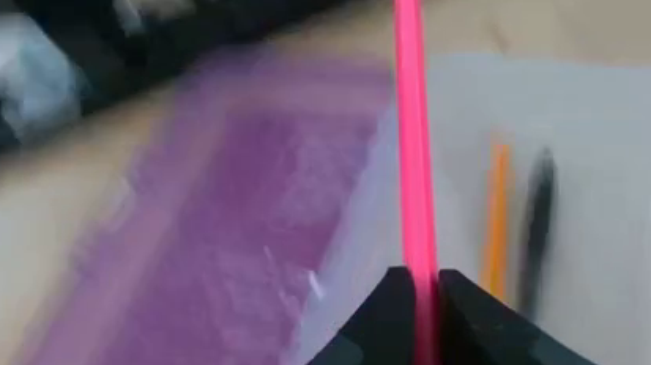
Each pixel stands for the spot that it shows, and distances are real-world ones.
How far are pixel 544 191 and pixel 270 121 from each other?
16.3cm

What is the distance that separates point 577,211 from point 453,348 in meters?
0.155

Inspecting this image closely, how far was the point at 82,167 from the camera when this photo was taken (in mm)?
362

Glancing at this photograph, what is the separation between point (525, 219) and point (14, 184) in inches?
13.58

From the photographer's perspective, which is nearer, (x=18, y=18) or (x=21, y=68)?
(x=18, y=18)

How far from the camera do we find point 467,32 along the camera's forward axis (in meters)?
0.300

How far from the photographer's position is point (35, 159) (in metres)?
0.388

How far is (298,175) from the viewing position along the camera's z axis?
27.9 centimetres

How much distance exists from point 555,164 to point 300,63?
0.562 feet

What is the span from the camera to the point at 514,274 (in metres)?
0.206

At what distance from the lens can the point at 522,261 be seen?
20.7 centimetres

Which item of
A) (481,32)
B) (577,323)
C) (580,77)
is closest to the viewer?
(577,323)

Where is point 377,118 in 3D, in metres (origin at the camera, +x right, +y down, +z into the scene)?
(0.029, -0.035, 0.282)

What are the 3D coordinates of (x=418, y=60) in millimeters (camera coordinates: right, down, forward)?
(24, -31, 130)

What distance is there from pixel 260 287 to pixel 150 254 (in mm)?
72

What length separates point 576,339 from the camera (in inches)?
7.28

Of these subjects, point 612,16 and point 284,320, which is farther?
point 612,16

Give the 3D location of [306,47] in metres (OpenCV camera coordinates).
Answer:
(-0.011, -0.088, 0.343)

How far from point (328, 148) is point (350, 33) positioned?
97mm

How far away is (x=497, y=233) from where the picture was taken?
0.217 meters

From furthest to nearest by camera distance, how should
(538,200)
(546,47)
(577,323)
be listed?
(546,47), (538,200), (577,323)

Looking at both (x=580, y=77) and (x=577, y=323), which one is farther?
(x=580, y=77)

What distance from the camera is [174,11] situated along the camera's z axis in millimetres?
393
